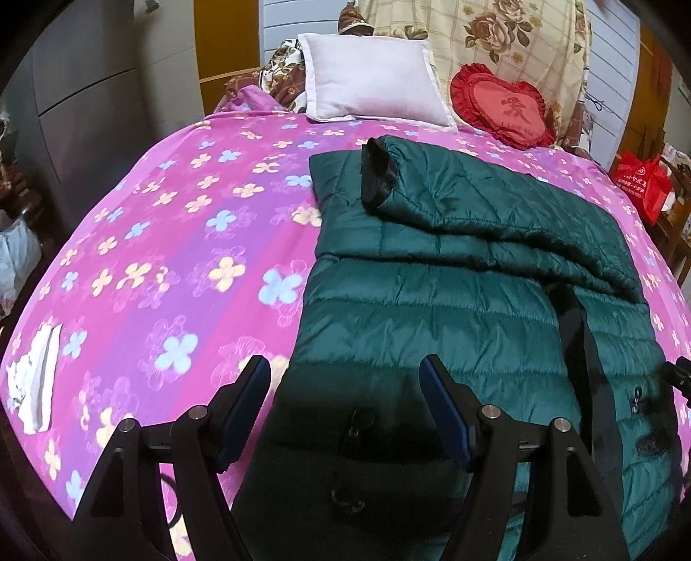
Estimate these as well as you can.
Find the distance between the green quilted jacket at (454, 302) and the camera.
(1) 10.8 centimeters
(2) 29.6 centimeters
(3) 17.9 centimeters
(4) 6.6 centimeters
3

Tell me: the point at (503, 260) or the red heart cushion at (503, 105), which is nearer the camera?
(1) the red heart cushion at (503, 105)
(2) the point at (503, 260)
2

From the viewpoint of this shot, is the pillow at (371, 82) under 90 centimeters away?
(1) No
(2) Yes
2

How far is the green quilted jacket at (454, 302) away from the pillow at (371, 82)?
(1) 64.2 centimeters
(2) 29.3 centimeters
1

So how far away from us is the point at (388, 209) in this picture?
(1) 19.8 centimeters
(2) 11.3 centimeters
1

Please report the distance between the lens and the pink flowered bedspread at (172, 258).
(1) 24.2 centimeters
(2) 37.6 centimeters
1

